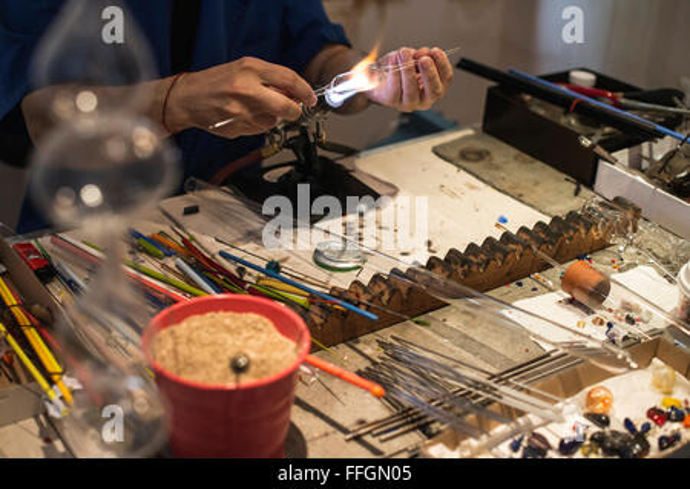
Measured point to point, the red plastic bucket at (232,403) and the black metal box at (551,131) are 0.73m apart.
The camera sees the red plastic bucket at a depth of 0.91m.
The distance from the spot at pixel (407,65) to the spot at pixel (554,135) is 0.25m.
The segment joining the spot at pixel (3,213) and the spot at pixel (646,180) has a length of 1.08m.
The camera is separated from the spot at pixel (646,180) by 1.36m.
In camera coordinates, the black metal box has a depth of 1.47m.
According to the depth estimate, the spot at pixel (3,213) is 1.86m from the camera.
